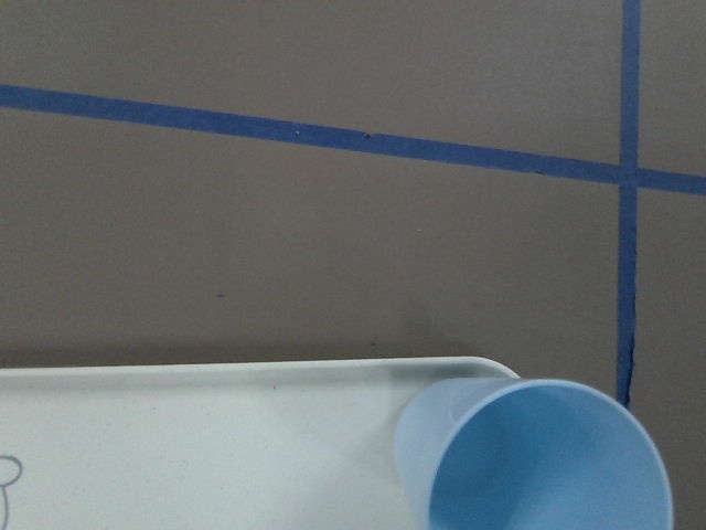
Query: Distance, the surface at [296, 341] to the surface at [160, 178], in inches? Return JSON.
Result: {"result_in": 3.6}
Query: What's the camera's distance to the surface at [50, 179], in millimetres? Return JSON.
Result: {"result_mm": 216}
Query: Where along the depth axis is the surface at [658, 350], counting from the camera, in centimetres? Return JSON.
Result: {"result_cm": 25.0}
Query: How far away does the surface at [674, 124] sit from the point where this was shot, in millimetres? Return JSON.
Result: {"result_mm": 263}
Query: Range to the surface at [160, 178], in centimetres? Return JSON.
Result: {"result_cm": 22.3}
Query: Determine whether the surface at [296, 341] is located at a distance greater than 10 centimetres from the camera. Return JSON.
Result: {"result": true}
